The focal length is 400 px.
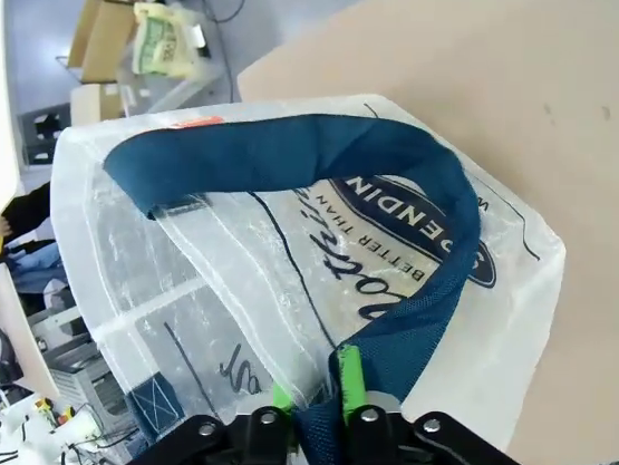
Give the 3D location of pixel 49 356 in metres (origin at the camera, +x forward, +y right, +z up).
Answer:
(1.531, -1.203, -0.553)

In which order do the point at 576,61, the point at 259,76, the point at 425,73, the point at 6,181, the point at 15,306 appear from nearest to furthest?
the point at 576,61 → the point at 425,73 → the point at 259,76 → the point at 6,181 → the point at 15,306

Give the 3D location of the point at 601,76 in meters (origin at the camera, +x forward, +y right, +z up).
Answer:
(0.276, 0.259, 0.144)

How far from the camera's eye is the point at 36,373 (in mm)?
1396

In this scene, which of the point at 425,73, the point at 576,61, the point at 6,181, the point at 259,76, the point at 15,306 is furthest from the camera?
the point at 15,306

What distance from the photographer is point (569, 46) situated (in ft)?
0.93

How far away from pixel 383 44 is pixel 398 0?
0.164 ft

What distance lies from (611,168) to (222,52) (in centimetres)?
152.8

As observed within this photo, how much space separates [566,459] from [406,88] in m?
0.47

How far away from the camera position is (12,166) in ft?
3.14

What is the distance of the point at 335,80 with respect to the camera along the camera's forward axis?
0.41 m

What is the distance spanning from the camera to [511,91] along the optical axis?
0.33 metres

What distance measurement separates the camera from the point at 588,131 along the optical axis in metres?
0.30

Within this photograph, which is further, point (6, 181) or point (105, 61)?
point (105, 61)

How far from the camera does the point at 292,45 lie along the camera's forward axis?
424 mm

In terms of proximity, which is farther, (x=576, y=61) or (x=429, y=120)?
(x=429, y=120)

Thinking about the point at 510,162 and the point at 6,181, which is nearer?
the point at 510,162

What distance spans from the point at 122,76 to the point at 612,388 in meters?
1.95

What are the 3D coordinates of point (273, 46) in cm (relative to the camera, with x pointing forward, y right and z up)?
(138.1, -13.6, 68.6)

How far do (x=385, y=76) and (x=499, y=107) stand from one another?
0.12 meters

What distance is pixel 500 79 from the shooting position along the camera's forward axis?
0.33m

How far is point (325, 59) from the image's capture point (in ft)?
1.35

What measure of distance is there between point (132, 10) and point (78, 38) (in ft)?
0.89
